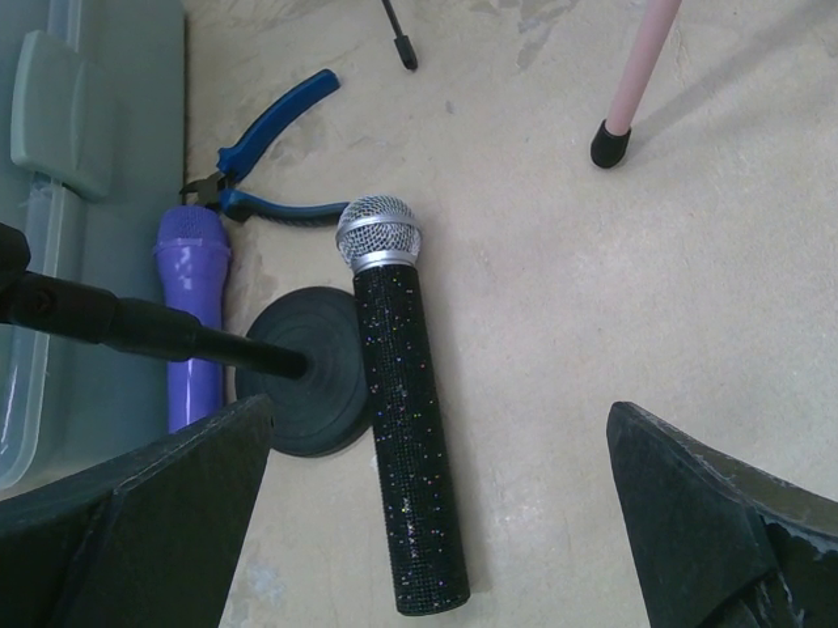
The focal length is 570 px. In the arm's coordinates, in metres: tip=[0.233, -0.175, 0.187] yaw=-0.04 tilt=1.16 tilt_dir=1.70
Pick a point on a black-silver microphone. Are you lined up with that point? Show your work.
Black-silver microphone: at (376, 232)
Spot straight below the gripper: (566, 448)
Error right in the image ≈ -0.093 m
Error up in the image ≈ 0.118 m
Image right, in the arm's axes = (cos(yaw), sin(yaw)) = (cos(-0.04), sin(-0.04)) = (0.999, -0.040)
Image up, in the arm's axes = (-sin(yaw), cos(yaw)) = (0.040, 0.999)
Move = error right · image right + error up · image up = -0.093 · (0.999, -0.040) + 0.118 · (0.040, 0.999) = (-0.088, 0.122) m
New position = tip + move = (0.233, -0.175) + (-0.088, 0.122) = (0.145, -0.053) m
Length of the move = √((-0.088)² + 0.122²) = 0.150 m
Lined up (within 0.02 m)? 0.150 ≥ 0.02, so no
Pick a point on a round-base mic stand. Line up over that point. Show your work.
Round-base mic stand: at (295, 359)
Spot straight below the gripper: (566, 448)
Error right in the image ≈ -0.155 m
Error up in the image ≈ 0.053 m
Image right, in the arm's axes = (cos(yaw), sin(yaw)) = (cos(-0.04), sin(-0.04)) = (0.999, -0.040)
Image up, in the arm's axes = (-sin(yaw), cos(yaw)) = (0.040, 0.999)
Move = error right · image right + error up · image up = -0.155 · (0.999, -0.040) + 0.053 · (0.040, 0.999) = (-0.153, 0.059) m
New position = tip + move = (0.233, -0.175) + (-0.153, 0.059) = (0.080, -0.116) m
Length of the move = √((-0.153)² + 0.059²) = 0.164 m
Lined up before the move (within 0.02 m)? 0.164 ≥ 0.02, so no
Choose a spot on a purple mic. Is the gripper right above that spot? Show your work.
Purple mic: at (191, 249)
Spot straight below the gripper: (566, 448)
Error right in the image ≈ -0.234 m
Error up in the image ≈ 0.129 m
Image right, in the arm's axes = (cos(yaw), sin(yaw)) = (cos(-0.04), sin(-0.04)) = (0.999, -0.040)
Image up, in the arm's axes = (-sin(yaw), cos(yaw)) = (0.040, 0.999)
Move = error right · image right + error up · image up = -0.234 · (0.999, -0.040) + 0.129 · (0.040, 0.999) = (-0.229, 0.138) m
New position = tip + move = (0.233, -0.175) + (-0.229, 0.138) = (0.004, -0.037) m
Length of the move = √((-0.229)² + 0.138²) = 0.267 m
Lined up (within 0.02 m)? 0.267 ≥ 0.02, so no
